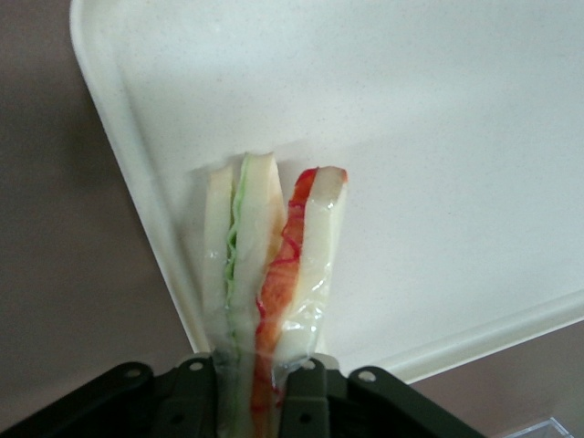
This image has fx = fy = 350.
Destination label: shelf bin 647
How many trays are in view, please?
One tray.
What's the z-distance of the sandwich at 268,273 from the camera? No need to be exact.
13 centimetres
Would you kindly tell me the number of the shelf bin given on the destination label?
The destination label gives shelf bin 647.
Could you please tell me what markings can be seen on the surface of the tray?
The tray's surface has faint, tiny speckles.
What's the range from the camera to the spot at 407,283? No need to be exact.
23 centimetres
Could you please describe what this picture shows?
A black gripper is holding a sandwich in clear plastic wrapping over a cream-white tray on a brownish-grey surface.
